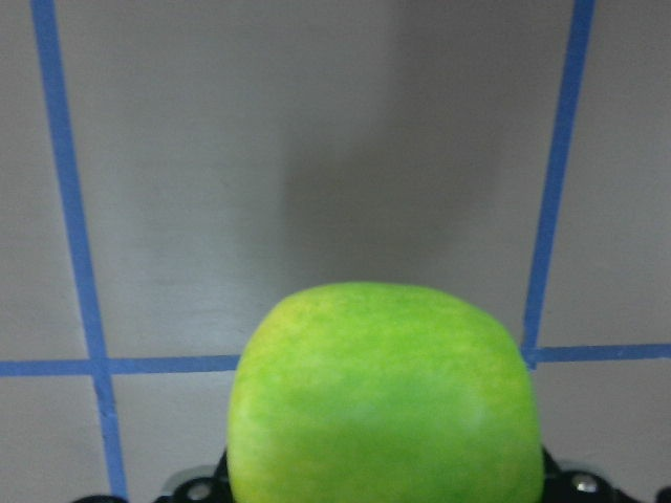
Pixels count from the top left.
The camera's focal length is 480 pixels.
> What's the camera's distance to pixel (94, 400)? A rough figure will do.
27 cm
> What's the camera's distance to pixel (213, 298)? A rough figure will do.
26 cm
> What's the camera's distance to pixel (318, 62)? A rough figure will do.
22 cm
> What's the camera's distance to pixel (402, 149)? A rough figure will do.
23 cm
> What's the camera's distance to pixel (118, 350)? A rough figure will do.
26 cm
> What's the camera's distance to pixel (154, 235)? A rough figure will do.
24 cm
